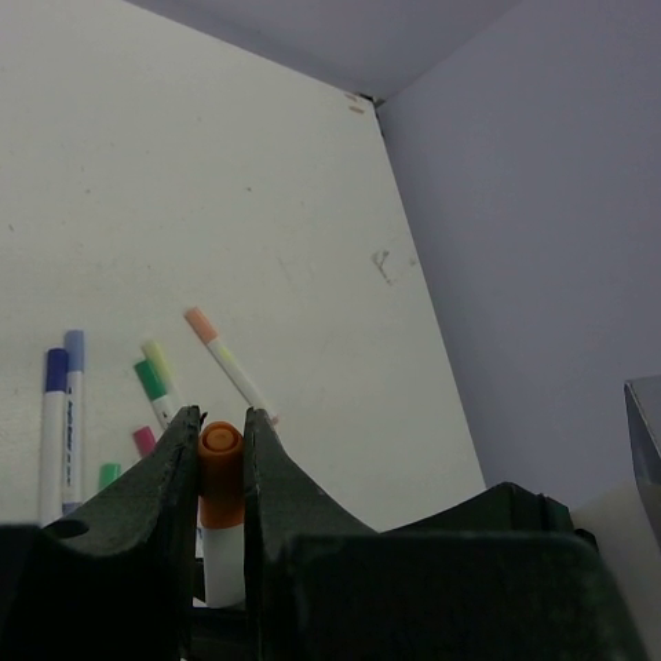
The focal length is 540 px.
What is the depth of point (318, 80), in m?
0.70
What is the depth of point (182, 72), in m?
0.54
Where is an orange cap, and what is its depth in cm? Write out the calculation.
Position in the image: (221, 444)
Opposite edges: (219, 421), (222, 527)
Size in the image = √((222 − 219)² + (527 − 421)²) = 106 px
True size ≈ 2.6 cm
Distance = focal length × true size / size in the image = 540 × 2.6 / 106 = 13.2 cm
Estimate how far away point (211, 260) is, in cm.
48.4
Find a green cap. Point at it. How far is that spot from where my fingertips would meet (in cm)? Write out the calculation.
Where the fingertips would meet: at (232, 423), depth ≈ 14.8 cm
Green cap: at (153, 386), depth ≈ 40.2 cm
Ahead = object depth − fingertip depth = 40.2 − 14.8 = 25.4 cm
Right of the fingertips ≈ -7.3 cm
Down from the fingertips ≈ 1.4 cm
Straight-line distance = √(ahead² + right² + down²) = √(25.4² + (-7.3)² + 1.4²) = 26.5 cm
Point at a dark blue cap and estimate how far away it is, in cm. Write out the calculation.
Position in the image: (55, 358)
Opposite edges: (57, 349), (57, 390)
Size in the image = 390 − 349 = 41 px
True size ≈ 2.8 cm
Distance = focal length × true size / size in the image = 540 × 2.8 / 41 = 36.9 cm
